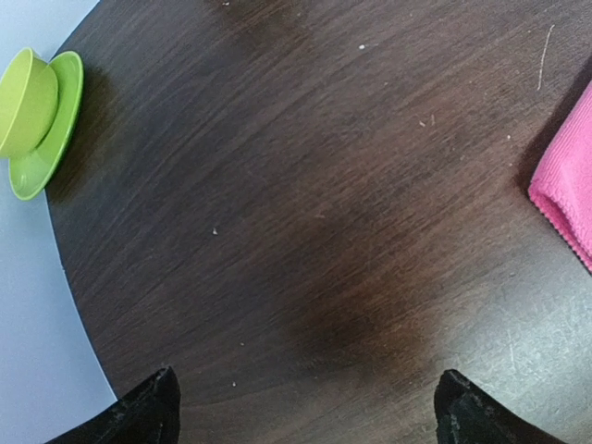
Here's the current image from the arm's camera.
camera range to the spot at (43, 264) (cm): 20
range to the spot at (502, 377) (cm): 12
the spot at (385, 313) depth estimate (cm): 14
sensor-to-spot at (258, 225) distance (cm): 16
the spot at (354, 118) depth (cm): 15
Distance (the spot at (43, 264), the spot at (354, 118)) (cm): 27
